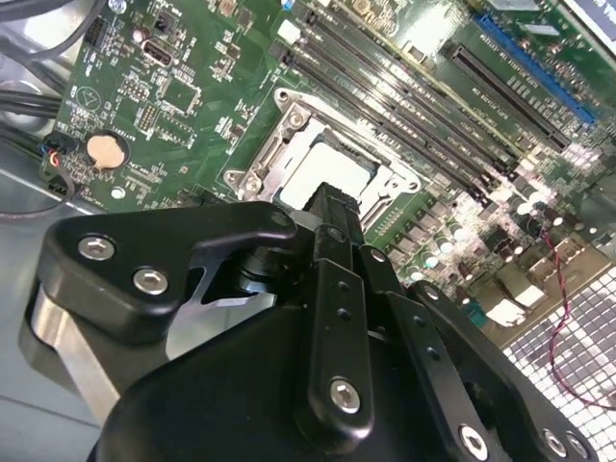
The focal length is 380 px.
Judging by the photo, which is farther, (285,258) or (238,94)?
(238,94)

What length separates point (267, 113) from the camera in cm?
21.0

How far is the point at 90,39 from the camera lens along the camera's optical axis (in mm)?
186

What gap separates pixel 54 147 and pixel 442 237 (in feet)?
0.777

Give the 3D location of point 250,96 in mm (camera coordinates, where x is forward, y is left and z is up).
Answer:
(206, 30, 71)

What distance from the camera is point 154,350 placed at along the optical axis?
0.236 feet

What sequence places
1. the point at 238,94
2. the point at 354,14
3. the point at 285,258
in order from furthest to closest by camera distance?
the point at 238,94 > the point at 354,14 > the point at 285,258

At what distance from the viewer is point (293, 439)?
61 millimetres

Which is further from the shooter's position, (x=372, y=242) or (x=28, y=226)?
(x=372, y=242)

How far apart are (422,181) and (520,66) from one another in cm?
7.9

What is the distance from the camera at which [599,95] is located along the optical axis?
0.167 m

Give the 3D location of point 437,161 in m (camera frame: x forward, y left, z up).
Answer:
(0.224, -0.077, 0.039)

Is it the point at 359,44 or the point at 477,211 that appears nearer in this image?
the point at 359,44

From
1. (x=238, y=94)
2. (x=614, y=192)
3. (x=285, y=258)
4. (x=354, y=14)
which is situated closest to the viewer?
(x=285, y=258)

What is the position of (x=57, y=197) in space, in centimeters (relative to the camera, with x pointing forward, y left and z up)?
(22.5, 14.8, 1.8)

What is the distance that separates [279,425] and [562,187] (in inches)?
9.87

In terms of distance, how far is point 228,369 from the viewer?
0.222 ft

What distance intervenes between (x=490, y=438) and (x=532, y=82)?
0.663ft

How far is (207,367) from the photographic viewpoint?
66 millimetres

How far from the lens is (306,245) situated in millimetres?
121

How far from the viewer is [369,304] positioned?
0.109 m

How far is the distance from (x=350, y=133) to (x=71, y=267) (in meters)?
0.174

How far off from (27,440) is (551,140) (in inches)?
10.88
